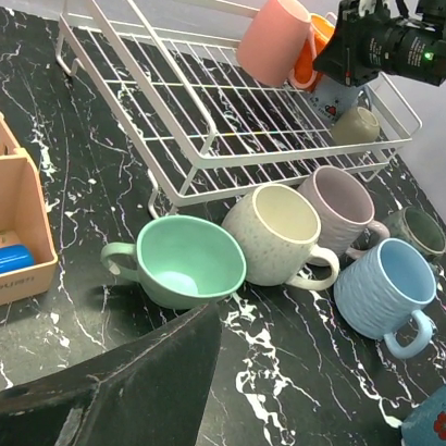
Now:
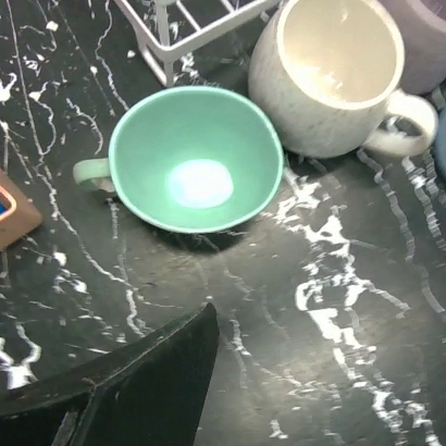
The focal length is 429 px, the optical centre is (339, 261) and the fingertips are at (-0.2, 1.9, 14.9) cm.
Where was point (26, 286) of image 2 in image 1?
[19, 333]
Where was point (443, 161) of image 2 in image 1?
[339, 306]
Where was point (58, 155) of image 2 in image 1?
[74, 250]
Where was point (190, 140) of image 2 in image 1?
[178, 254]
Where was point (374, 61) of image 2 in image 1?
[303, 227]
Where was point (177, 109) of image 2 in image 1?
[179, 229]
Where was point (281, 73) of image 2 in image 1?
[253, 217]
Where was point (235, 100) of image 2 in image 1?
[217, 230]
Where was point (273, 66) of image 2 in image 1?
[248, 214]
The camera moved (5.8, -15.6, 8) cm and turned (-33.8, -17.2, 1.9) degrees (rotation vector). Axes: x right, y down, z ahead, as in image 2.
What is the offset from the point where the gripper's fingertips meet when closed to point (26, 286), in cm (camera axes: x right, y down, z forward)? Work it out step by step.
Same point in image 1: (19, 333)
Lens distortion: small
Without the rotation = (19, 333) rotated by (33.8, 17.2, -1.9) degrees = (173, 83)
Shift in y = 83 - 286 = -203 px
Pixels from centre = 83 - 261 = -178 px
Depth = (focal length * move down - pixels from centre * move ahead) / shift = (429 * (-15.6) - (-178) * 8) / (-203) = (-6692.4 - (-1424)) / (-203) = -5268.4 / (-203) = 26.0 cm
Right of the camera ~ -19.3 cm
Down from the camera ~ 1.5 cm
Offset = (right, down, depth) - fingertips = (-19.3, 1.5, 26.0) - (-0.2, 1.9, 14.9) = (-19.1, -0.4, 11.1) cm
Would the fingertips close on that exact spot? no
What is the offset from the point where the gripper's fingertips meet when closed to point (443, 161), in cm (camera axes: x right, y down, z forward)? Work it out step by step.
Same point in image 1: (339, 306)
Lens distortion: small
Without the rotation = (339, 306) rotated by (33.8, 17.2, -1.9) degrees = (482, 25)
Shift in y = 25 - 161 = -136 px
Pixels from centre = 25 - 261 = -236 px
Depth = (focal length * move down - pixels from centre * move ahead) / shift = (429 * (-15.6) - (-236) * 8) / (-136) = (-6692.4 - (-1888)) / (-136) = -4804.4 / (-136) = 35.3 cm
Right of the camera = (x - centre x) * depth / focal length = (443 - 339) * 35.3 / 429 = 8.6 cm
Down from the camera = (y - centre y) * depth / focal length = (161 - 261) * 35.3 / 429 = -8.2 cm
Offset = (right, down, depth) - fingertips = (8.6, -8.2, 35.3) - (-0.2, 1.9, 14.9) = (8.8, -10.1, 20.4) cm
Would the fingertips close on that exact spot? no
